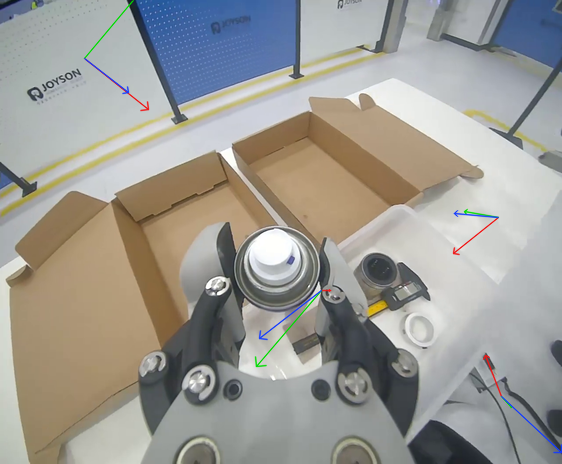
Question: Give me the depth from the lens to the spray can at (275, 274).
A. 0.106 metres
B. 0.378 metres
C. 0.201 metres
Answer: A

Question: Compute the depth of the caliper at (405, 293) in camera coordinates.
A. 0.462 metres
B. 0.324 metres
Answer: B

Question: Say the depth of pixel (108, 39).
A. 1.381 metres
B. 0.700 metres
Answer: A

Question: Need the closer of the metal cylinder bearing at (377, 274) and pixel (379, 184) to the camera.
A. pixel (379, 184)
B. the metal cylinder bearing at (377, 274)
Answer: B

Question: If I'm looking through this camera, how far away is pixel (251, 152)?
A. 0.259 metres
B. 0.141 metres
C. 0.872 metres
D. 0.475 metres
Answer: D

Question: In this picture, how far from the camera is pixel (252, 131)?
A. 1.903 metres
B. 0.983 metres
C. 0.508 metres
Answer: A

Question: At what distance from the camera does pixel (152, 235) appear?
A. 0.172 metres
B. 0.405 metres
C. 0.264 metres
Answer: B

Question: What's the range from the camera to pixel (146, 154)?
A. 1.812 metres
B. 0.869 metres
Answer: A

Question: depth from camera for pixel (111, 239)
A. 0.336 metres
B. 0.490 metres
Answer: A

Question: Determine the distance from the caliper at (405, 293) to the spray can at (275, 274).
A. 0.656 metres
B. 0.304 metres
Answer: B

